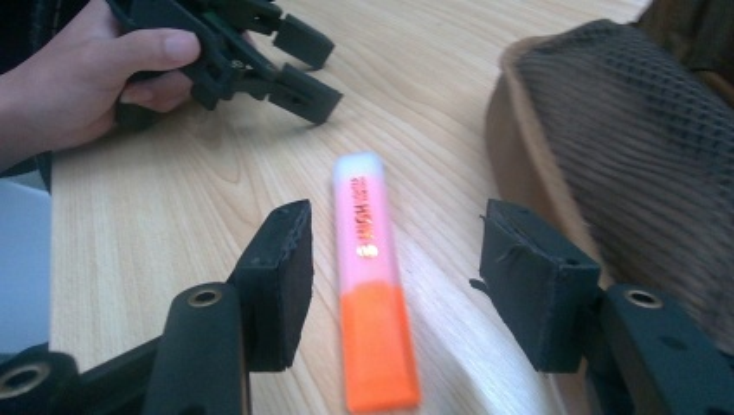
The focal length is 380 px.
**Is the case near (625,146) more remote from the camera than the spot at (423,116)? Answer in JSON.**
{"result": false}

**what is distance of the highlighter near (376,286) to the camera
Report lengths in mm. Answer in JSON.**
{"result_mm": 141}

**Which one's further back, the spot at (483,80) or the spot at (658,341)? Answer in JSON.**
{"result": "spot at (483,80)"}

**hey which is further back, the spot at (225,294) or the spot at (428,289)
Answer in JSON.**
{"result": "spot at (428,289)"}

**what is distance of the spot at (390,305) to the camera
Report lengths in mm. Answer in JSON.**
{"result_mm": 136}

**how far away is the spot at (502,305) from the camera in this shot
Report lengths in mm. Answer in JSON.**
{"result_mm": 90}

